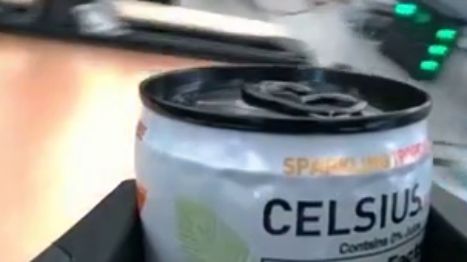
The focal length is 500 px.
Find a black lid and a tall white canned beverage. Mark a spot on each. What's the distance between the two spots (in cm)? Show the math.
Black lid: pixel (265, 99), depth ≈ 9.3 cm
Tall white canned beverage: pixel (282, 157), depth ≈ 7.4 cm
Gap across the image ≈ 1.0 cm
Depth gap = 9.3 − 7.4 = 1.9 cm
Straight-line distance = √(gap across the image² + depth gap²) = √(1.0² + 1.9²) = 2.1 cm
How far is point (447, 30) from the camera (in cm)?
329.1
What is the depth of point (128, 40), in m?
0.68
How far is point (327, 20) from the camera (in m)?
3.99
